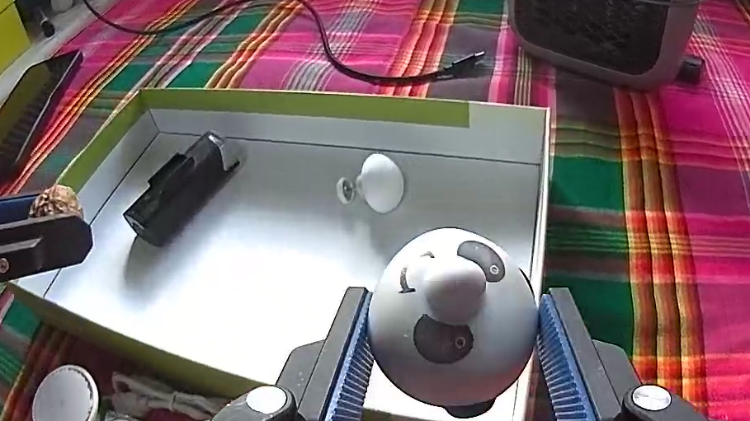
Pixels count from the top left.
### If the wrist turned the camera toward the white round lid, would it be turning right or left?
left

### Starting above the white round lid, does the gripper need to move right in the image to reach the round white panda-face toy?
yes

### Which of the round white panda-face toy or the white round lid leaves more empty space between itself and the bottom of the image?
the round white panda-face toy

